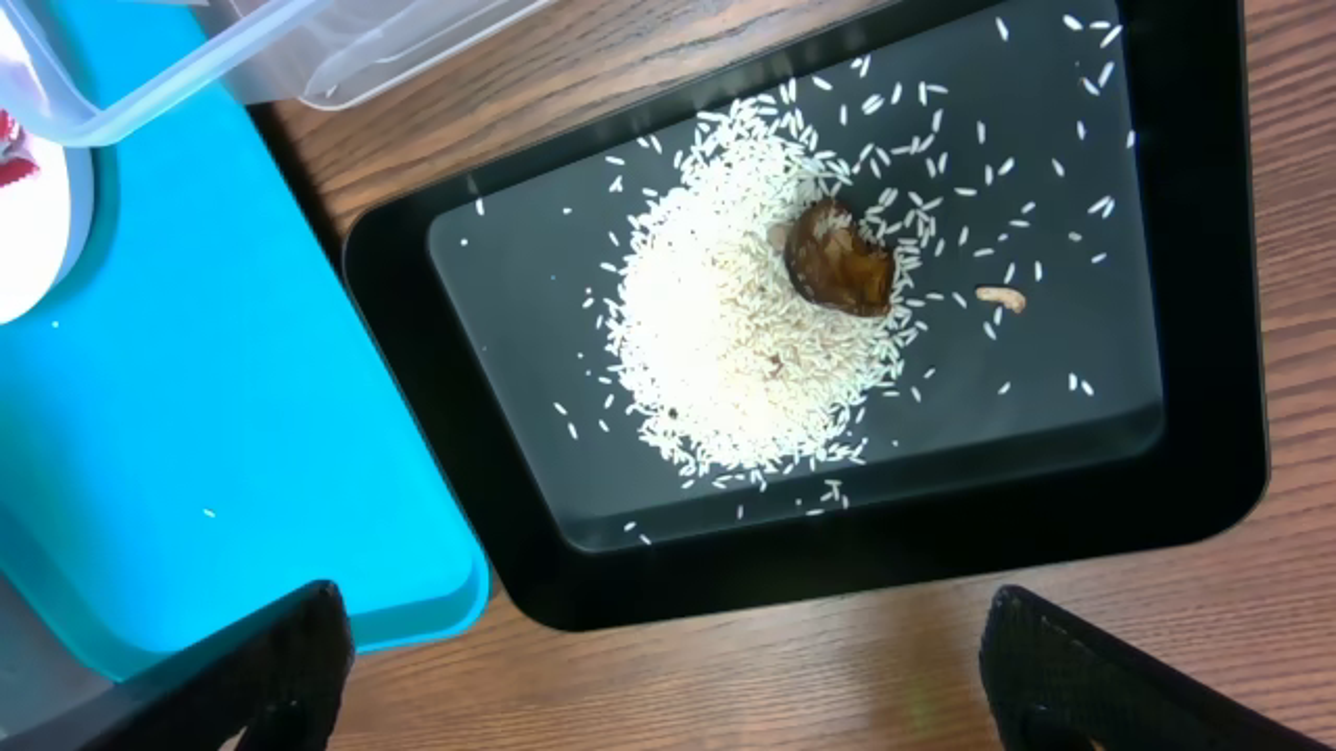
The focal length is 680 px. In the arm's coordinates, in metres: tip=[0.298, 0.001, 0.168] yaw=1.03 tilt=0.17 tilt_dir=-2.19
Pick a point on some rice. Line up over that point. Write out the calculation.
Rice: at (729, 332)
Spot straight below the gripper: (744, 283)
Error right in the picture ~ -0.005 m
Error up in the picture ~ -0.019 m
Picture right, in the arm's axes = (cos(yaw), sin(yaw)) = (cos(1.03), sin(1.03)) = (0.515, 0.857)
Picture up, in the arm's axes = (-sin(yaw), cos(yaw)) = (-0.857, 0.515)
Move = error right * picture right + error up * picture up = -0.005 * (0.515, 0.857) + (-0.019) * (-0.857, 0.515) = (0.014, -0.014) m
Target = tip + move = (0.298, 0.001) + (0.014, -0.014) = (0.312, -0.013) m
Distance to move = sqrt(0.014**2 + (-0.014)**2) = 0.01980 m
Lined up to begin with (within 0.02 m)? 0.01980 < 0.02, so yes
